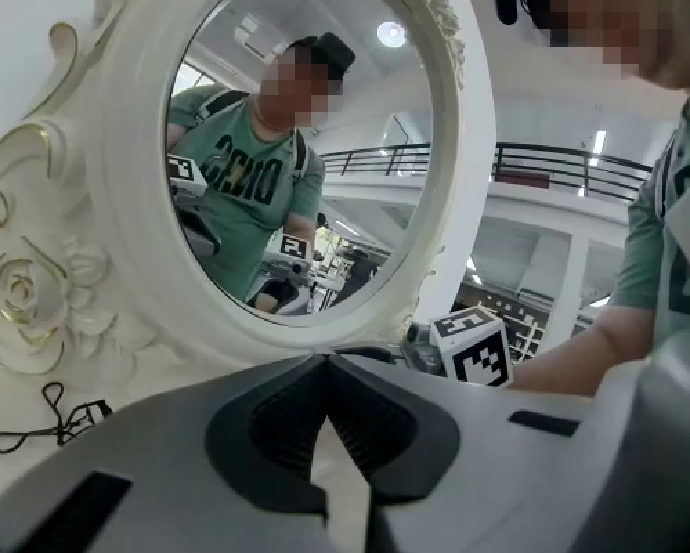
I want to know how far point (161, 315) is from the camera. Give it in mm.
I'd say 124 millimeters.
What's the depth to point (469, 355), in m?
Roughly 0.155 meters.
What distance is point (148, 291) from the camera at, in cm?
It's roughly 11.3 centimeters from the lens.
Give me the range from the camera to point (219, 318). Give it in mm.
Looks like 161 millimeters.
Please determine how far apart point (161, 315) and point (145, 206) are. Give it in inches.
Estimated: 3.2 inches.
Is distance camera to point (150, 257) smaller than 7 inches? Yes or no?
Yes
